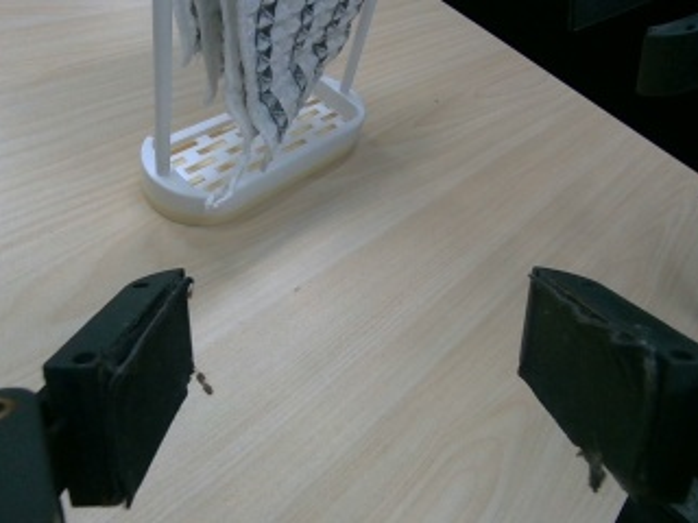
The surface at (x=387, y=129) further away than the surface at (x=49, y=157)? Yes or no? yes
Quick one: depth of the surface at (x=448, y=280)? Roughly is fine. 12 inches
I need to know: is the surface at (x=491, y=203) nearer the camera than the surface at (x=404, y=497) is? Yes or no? no
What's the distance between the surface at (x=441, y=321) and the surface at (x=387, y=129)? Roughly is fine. 7 inches
